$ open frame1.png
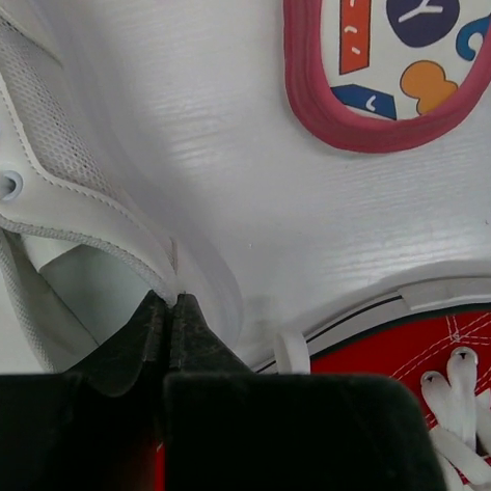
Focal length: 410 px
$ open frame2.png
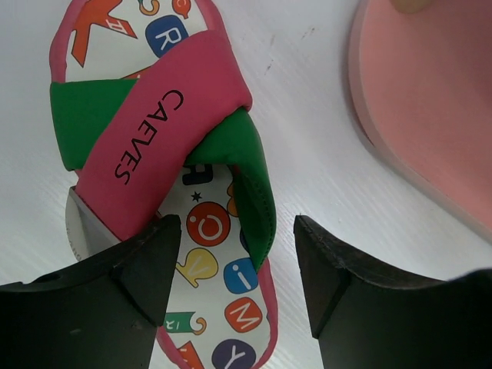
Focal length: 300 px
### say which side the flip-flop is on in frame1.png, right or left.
right

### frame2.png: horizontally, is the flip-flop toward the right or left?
left

